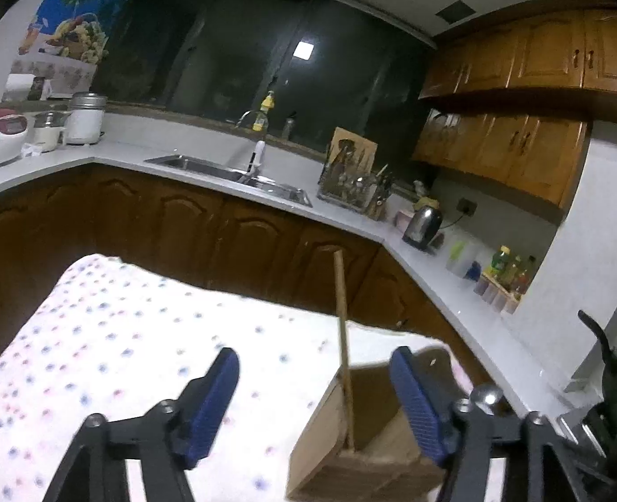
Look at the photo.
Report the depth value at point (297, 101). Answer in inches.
About 62.0in from the camera.
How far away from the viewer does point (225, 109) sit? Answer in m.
Depth: 1.530m.
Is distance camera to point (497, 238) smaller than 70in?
Yes.
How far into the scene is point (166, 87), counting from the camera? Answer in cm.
Roughly 141.5cm.
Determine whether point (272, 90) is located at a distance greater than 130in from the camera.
No.
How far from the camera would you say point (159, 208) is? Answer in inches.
About 39.5in.
